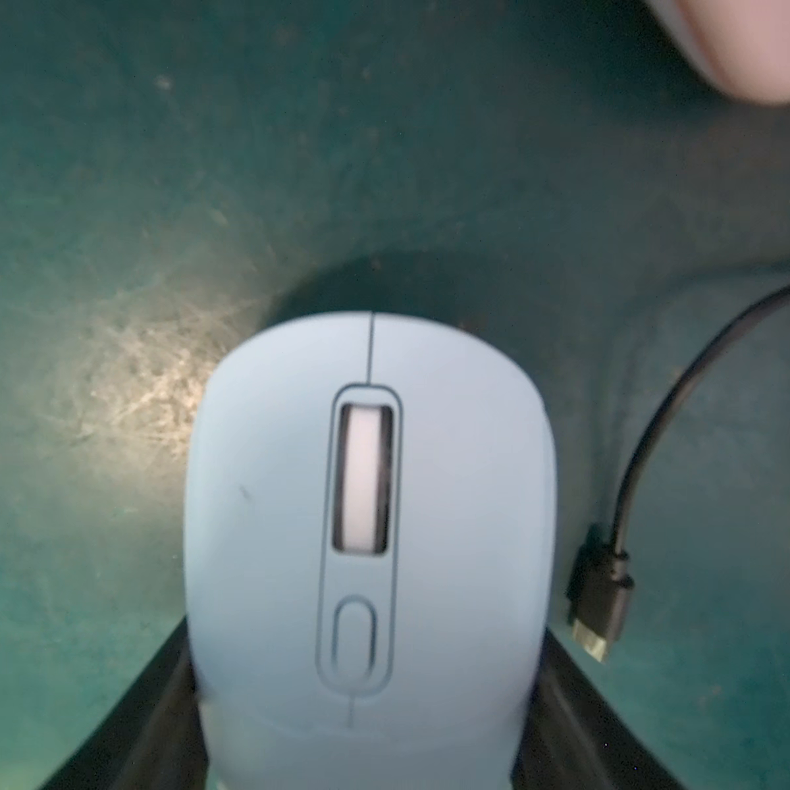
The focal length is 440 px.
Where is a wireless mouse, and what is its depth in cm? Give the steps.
Location: (367, 513)
Endpoints: (185, 551), (552, 551)
Span in the image = 552 - 185 = 367 px
Real span ≈ 5.8 cm
Distance = focal length × real span / span in the image = 440 × 5.8 / 367 = 7.0 cm
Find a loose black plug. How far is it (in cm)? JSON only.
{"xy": [599, 594], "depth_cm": 10.4}
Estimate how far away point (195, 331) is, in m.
0.088
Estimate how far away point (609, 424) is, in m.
0.094
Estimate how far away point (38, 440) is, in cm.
9.6
